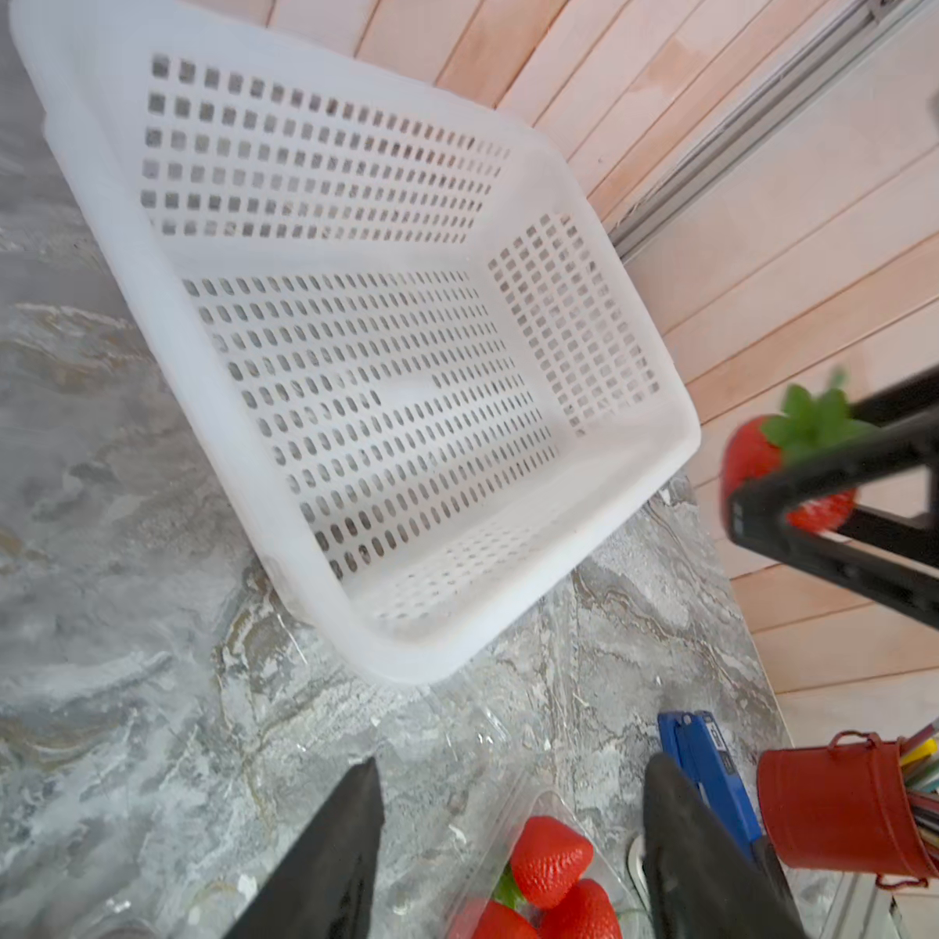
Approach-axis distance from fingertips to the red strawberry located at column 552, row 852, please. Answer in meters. I'd say 0.096 meters.
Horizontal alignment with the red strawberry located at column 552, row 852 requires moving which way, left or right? Right, no doubt.
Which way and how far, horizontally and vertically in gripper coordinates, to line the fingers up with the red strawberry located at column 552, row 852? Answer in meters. To line the gripper up with the red strawberry located at column 552, row 852 in its own frame, it should move 0.021 meters right and 0.190 meters down.
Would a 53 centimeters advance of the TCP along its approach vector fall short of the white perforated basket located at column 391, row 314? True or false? False.
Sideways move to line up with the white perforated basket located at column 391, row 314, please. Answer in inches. For the white perforated basket located at column 391, row 314: 3.3 inches left.
